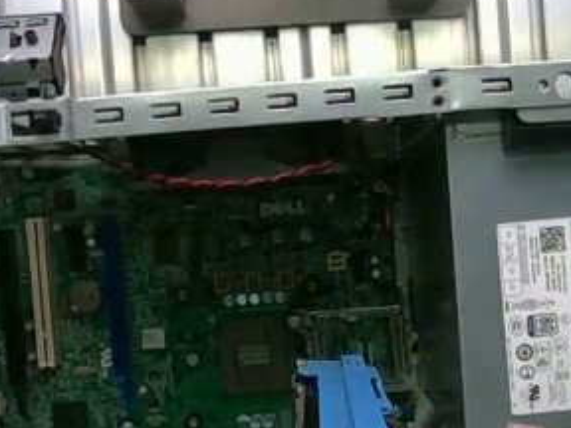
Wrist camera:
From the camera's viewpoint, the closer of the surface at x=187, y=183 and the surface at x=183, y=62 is the surface at x=187, y=183.
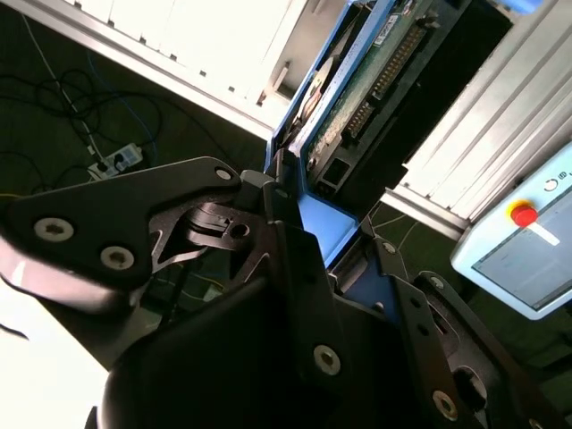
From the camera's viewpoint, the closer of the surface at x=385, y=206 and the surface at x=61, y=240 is the surface at x=61, y=240.
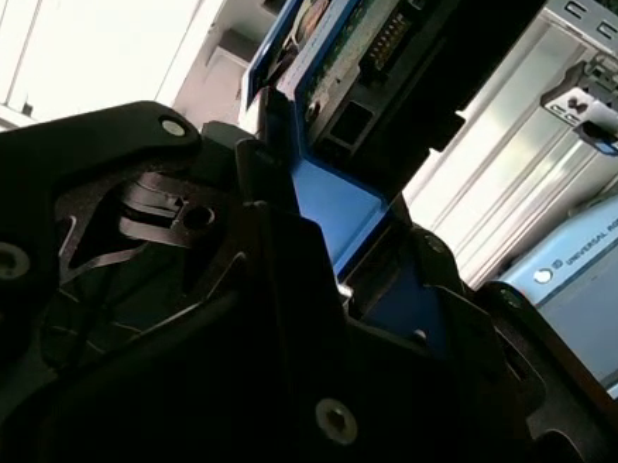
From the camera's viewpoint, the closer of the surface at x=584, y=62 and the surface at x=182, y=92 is the surface at x=584, y=62.
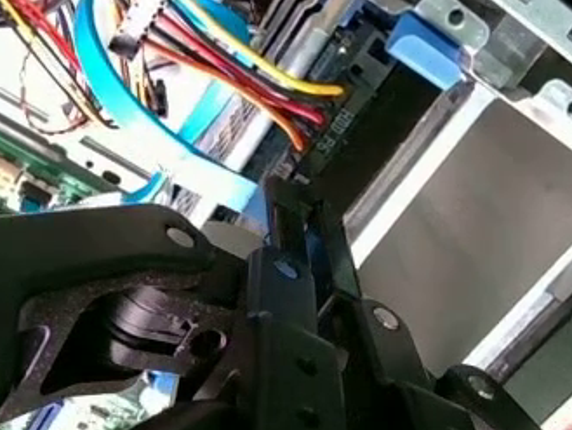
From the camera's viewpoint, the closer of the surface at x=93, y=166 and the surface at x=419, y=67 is the surface at x=419, y=67.
